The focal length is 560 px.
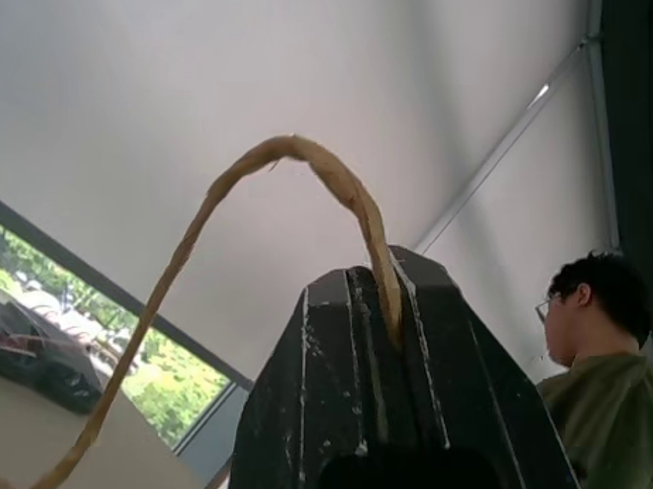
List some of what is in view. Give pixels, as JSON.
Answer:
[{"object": "cord handle", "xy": [290, 146]}]

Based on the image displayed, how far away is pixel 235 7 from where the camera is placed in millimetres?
966

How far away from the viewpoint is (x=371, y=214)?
0.08m

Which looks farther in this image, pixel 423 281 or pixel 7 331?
pixel 7 331

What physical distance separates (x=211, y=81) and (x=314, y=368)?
99.7cm

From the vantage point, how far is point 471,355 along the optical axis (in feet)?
0.22

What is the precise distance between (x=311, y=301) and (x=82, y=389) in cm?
65.9

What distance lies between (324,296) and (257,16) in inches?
40.17

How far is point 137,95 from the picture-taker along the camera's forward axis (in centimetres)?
91.5

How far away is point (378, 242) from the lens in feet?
0.27

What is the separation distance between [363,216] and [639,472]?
105.8 cm

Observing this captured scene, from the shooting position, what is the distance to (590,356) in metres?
1.02

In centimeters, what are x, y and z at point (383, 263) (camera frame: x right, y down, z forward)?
(0.8, 0.3, 7.9)

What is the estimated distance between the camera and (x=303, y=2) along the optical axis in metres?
1.05

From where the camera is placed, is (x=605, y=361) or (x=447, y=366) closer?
(x=447, y=366)

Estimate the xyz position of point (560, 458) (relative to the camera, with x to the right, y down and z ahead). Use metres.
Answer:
(0.025, 0.023, 0.061)

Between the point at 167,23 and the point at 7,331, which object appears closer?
the point at 7,331

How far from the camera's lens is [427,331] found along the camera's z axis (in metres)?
0.07
